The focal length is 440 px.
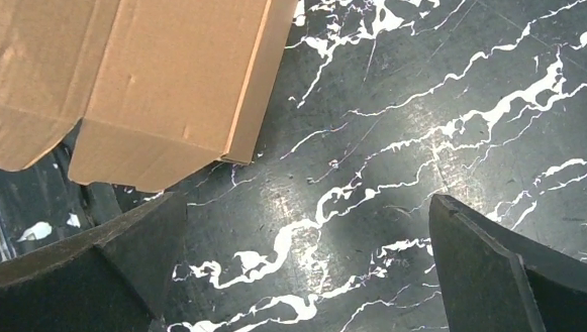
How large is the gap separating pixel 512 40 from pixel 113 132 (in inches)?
9.98

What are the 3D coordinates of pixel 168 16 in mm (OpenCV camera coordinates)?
(-62, -75, 221)

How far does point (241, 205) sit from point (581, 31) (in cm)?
26.1

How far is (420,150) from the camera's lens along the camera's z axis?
0.294 meters

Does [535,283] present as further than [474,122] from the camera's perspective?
No

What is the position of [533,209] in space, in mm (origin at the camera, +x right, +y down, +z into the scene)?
(157, 28, 274)

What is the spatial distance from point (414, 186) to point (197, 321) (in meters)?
0.183

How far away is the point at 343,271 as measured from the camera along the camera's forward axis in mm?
302

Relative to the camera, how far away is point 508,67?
0.927 feet

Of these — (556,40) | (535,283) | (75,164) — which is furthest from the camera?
(556,40)

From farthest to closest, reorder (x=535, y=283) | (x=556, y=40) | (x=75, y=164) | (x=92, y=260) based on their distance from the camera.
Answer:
(x=556, y=40) → (x=75, y=164) → (x=92, y=260) → (x=535, y=283)

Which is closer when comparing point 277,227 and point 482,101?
point 482,101

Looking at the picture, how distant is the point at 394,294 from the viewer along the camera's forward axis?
0.293m

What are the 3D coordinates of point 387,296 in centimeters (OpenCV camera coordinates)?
(6.4, 8.8, 29.4)

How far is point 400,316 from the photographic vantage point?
0.955 feet

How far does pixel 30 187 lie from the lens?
368 millimetres

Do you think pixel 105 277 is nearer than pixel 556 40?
Yes

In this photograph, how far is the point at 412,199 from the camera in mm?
293

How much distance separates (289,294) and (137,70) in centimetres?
18.0

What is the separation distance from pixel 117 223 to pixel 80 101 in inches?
4.09

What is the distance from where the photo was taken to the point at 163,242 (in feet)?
0.438

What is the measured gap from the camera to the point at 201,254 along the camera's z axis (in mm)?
327

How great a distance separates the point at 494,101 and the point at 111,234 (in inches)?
10.15
